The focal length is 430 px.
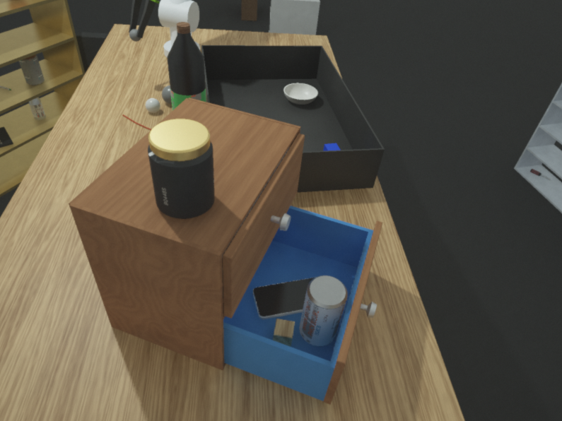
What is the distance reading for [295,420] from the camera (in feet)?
2.189

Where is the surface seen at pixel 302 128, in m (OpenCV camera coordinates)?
(0.065, -0.242, 1.276)

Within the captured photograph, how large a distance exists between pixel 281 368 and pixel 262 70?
1078 millimetres

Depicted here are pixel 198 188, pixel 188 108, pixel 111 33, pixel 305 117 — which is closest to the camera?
pixel 198 188

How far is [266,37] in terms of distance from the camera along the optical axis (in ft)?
5.816

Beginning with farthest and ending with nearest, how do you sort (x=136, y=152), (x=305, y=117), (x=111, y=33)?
(x=111, y=33)
(x=305, y=117)
(x=136, y=152)

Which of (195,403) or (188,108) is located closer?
(195,403)

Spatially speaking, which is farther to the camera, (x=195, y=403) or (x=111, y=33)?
(x=111, y=33)

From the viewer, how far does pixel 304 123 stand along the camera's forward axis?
1300 mm

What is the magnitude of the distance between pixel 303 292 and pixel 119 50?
48.39 inches

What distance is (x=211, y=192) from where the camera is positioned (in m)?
0.558

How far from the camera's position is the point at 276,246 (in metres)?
0.917

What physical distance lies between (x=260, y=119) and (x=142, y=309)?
14.58 inches

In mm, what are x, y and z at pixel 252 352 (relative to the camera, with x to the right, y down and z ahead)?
(-44, 220, 666)

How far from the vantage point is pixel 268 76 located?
148.5 cm

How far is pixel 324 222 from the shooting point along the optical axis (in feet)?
2.769

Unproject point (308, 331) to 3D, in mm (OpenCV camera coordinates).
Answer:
(47, 206, 731)

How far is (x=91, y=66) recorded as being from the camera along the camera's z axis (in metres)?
1.468

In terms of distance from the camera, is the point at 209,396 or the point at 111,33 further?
the point at 111,33

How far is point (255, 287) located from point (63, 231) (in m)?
0.434

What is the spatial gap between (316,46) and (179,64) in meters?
0.597

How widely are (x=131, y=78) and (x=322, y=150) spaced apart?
0.703 metres

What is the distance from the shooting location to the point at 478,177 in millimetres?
2493
